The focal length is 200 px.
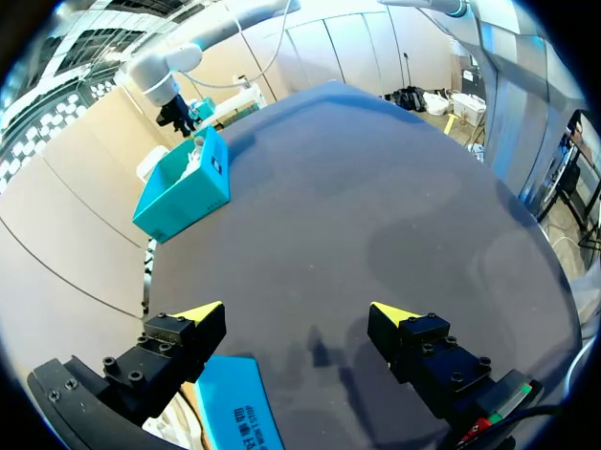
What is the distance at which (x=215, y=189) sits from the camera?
1.632ft

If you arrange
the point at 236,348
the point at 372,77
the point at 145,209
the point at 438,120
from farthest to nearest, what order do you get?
1. the point at 372,77
2. the point at 438,120
3. the point at 145,209
4. the point at 236,348

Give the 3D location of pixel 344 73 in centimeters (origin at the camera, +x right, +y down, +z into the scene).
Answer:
(49.7, -172.5, 177.9)

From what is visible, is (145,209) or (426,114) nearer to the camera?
(145,209)

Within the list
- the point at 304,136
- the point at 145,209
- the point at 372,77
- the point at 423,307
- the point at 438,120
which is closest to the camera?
the point at 423,307

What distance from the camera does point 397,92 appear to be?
1897 mm

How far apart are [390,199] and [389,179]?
0.191 feet

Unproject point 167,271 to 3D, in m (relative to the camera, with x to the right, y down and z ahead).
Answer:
(-0.374, 0.131, 0.472)

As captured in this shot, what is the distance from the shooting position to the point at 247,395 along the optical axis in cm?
20.3

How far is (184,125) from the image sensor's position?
53.0 centimetres

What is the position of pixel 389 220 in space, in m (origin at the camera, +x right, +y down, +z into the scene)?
(0.165, -0.009, 0.349)

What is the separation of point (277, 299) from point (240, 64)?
236.9cm

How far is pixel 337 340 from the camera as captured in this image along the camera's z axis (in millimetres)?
263

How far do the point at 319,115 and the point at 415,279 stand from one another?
65.6cm

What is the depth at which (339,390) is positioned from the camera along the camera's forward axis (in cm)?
21.6

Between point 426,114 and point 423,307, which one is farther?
point 426,114

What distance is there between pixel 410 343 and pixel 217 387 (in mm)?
233

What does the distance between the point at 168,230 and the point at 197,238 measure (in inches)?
5.16

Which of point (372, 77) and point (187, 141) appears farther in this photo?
point (372, 77)

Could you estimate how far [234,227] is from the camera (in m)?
0.47

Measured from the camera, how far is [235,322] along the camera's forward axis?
1.084ft

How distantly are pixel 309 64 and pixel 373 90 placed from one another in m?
0.85

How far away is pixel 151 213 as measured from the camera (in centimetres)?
46.3
